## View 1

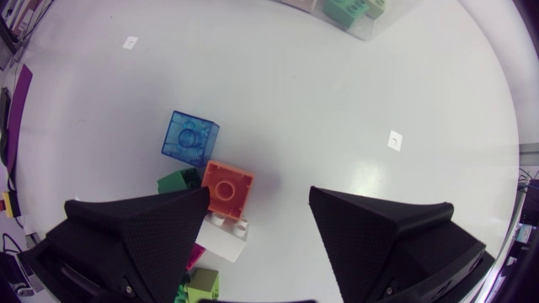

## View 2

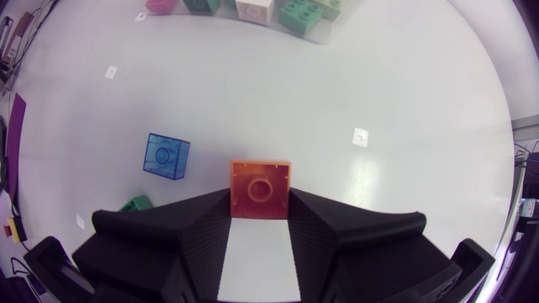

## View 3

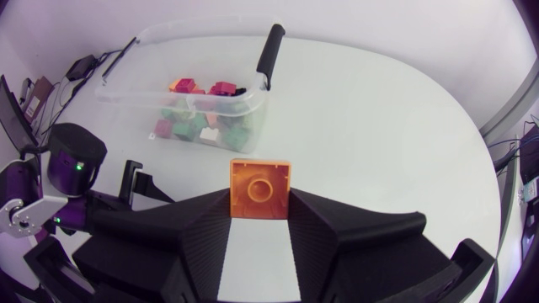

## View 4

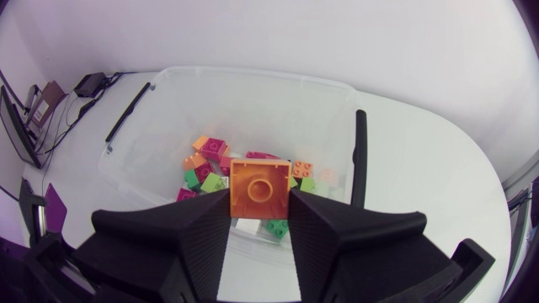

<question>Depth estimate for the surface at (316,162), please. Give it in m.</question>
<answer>0.304 m.</answer>
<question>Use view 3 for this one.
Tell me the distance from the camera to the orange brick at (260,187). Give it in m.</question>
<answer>0.099 m.</answer>
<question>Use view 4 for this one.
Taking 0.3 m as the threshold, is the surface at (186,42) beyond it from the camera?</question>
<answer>Yep.</answer>
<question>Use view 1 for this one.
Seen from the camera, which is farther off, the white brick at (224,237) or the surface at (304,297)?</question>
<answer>The surface at (304,297).</answer>
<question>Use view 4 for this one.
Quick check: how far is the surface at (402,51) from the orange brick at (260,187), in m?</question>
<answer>0.454 m.</answer>
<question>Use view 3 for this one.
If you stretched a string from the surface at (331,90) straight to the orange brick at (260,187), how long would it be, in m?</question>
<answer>0.360 m.</answer>
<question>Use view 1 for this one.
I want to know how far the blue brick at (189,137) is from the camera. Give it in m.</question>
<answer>0.123 m.</answer>
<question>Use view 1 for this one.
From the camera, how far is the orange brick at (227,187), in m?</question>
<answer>0.121 m.</answer>
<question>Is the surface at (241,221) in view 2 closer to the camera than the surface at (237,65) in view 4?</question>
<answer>Yep.</answer>
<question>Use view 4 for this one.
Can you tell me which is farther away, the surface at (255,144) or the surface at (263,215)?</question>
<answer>The surface at (255,144).</answer>
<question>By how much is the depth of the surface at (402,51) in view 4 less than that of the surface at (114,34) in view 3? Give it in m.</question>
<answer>0.214 m.</answer>
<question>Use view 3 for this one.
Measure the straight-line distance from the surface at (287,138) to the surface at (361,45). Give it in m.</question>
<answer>0.402 m.</answer>
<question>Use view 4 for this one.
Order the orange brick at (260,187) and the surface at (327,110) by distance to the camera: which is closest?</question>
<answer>The orange brick at (260,187).</answer>
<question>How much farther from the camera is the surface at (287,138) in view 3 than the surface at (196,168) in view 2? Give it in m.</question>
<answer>0.192 m.</answer>
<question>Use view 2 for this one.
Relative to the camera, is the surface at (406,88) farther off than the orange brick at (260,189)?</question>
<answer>Yep.</answer>
